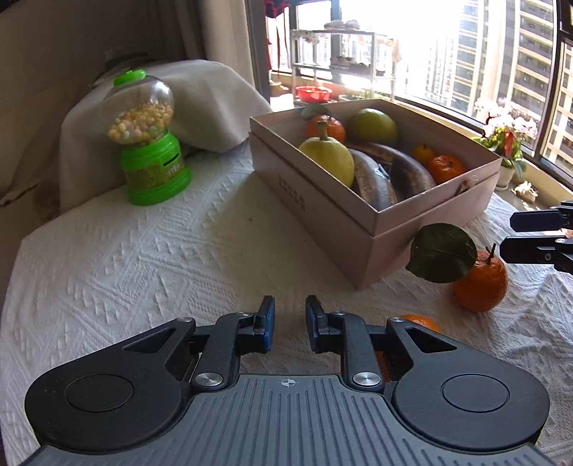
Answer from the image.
(1) Find the leafy orange. Give the pixel, then the depth in cm.
Solution: x=482, y=283, 14.3 cm
(2) Locate the flower pot and estimate the distance from the camera (cm).
Solution: x=505, y=143, 106.8 cm
(3) How much distance lies between the spot at pixel x=151, y=128 and the spot at pixel x=457, y=152, point to point? (in cm)
Solution: 33.3 cm
(4) Does the photo show a pink cardboard box? Reply YES or NO.
Solution: YES
(5) What's the camera depth reading for the green candy dispenser? (in cm)
Solution: 24.8 cm
